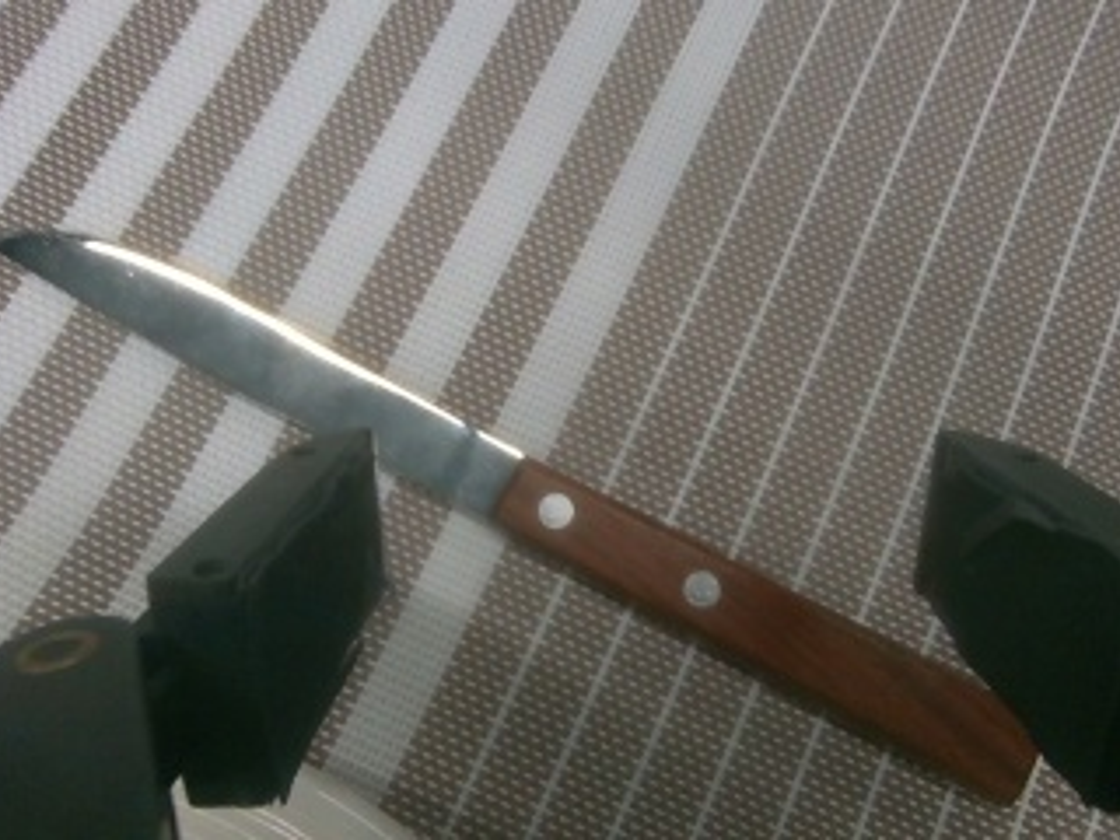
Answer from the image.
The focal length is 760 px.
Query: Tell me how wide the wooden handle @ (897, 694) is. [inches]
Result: About 0.6 in
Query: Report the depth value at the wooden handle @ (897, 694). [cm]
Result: About 13.3 cm
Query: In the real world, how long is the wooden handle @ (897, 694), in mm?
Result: About 99 mm
